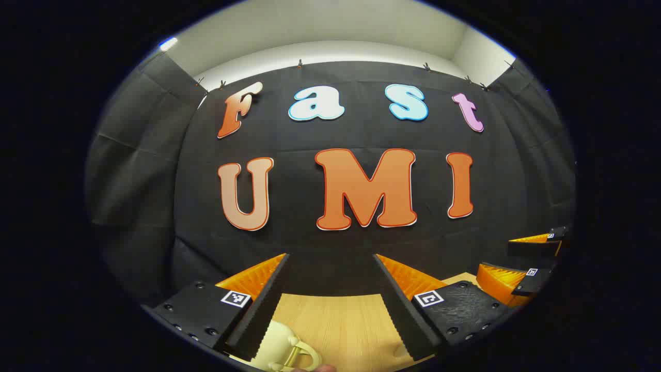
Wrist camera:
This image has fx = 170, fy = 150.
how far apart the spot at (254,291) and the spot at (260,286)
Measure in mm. They're about 7 mm apart.
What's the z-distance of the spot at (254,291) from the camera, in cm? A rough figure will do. I'd say 9 cm.
